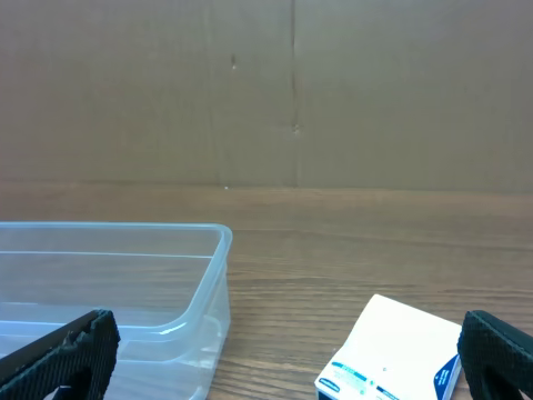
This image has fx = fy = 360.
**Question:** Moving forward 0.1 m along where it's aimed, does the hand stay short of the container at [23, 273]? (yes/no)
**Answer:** Yes

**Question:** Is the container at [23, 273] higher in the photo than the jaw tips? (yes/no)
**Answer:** Yes

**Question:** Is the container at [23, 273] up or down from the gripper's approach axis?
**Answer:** Down

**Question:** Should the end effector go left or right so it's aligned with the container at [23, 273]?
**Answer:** Left

